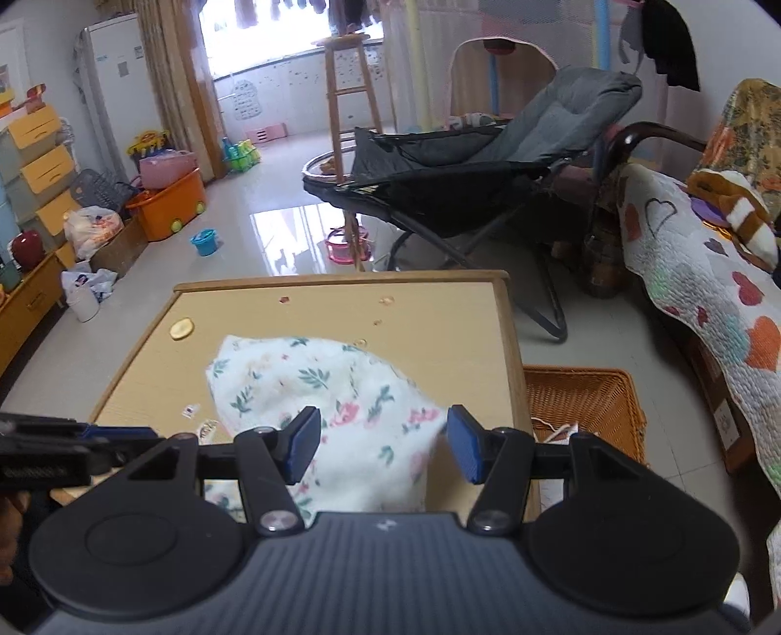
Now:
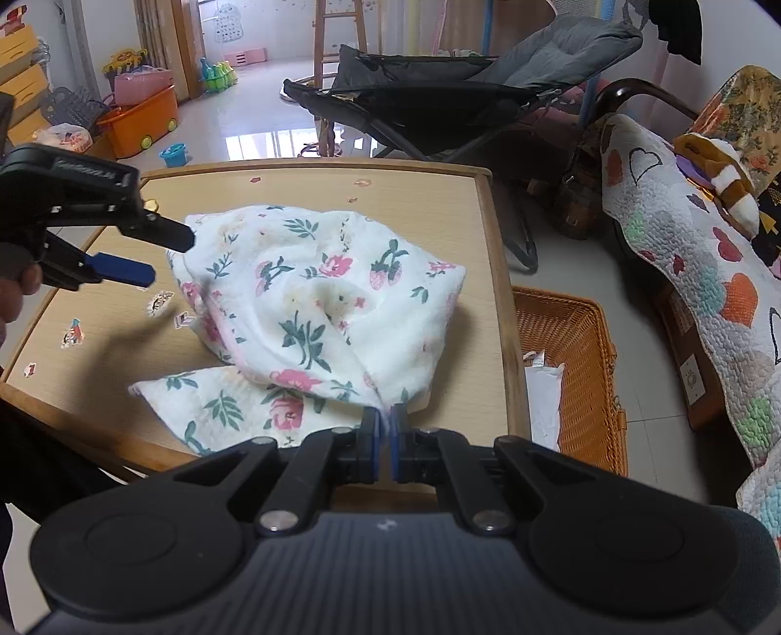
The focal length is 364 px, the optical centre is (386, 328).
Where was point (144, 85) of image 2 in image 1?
[169, 169]
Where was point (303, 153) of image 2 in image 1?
[330, 237]
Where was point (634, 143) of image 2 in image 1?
[648, 194]
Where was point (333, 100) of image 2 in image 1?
[353, 195]
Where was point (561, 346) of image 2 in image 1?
[593, 415]
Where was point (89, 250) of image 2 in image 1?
[132, 366]
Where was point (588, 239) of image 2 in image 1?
[615, 296]
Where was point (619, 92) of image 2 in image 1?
[628, 139]
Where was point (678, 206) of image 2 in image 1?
[697, 256]
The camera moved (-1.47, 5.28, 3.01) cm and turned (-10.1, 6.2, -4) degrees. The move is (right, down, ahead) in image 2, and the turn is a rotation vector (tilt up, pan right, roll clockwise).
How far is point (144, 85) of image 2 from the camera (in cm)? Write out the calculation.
In image 1: (169, 169)
Lens distortion: too large to triangulate
Depth by eye ≈ 134.8 cm
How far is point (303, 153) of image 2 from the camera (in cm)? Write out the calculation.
In image 1: (330, 237)
Lens distortion: too large to triangulate
Depth by eye ≈ 119.7 cm
